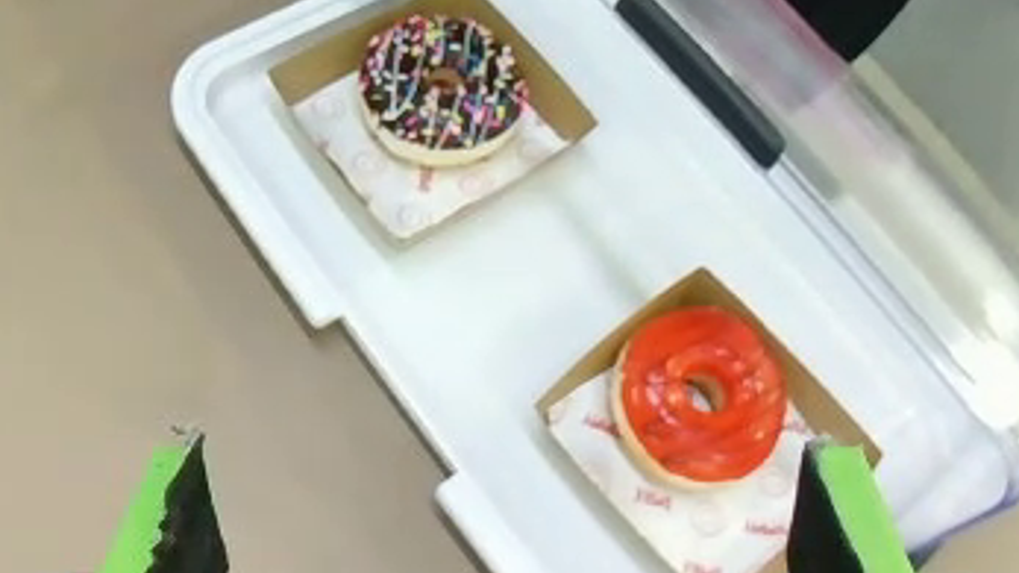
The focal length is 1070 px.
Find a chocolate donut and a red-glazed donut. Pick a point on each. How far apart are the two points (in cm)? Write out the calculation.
Chocolate donut: at (439, 86), depth ≈ 58.7 cm
Red-glazed donut: at (700, 395), depth ≈ 52.8 cm
Difference in the image plane ≈ 21.0 cm
Depth difference = 58.7 - 52.8 = 5.9 cm
Distance = √(difference in the image plane² + depth difference²) = √(21.0² + 5.9²) = 21.8 cm
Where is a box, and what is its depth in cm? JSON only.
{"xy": [700, 286], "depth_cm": 55.6}
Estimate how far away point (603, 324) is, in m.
0.563
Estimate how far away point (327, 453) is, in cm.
50.8
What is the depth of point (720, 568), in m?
0.500
